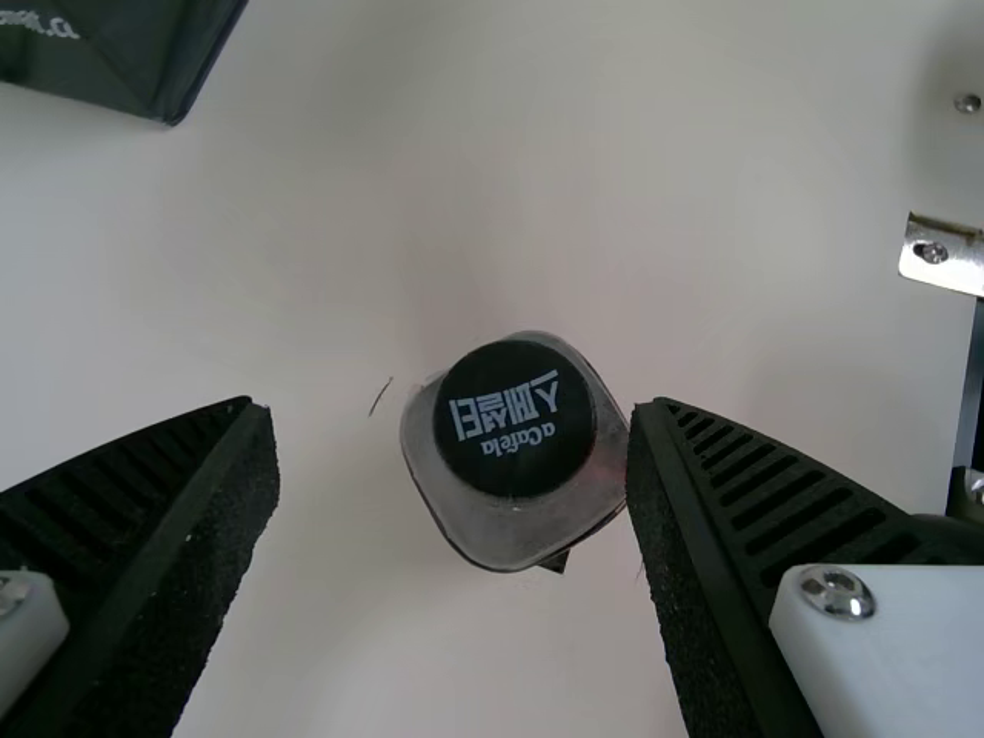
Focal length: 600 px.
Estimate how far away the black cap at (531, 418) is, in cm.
14.6
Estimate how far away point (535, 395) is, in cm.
14.6
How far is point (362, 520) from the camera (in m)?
0.298
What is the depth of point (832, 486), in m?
0.088
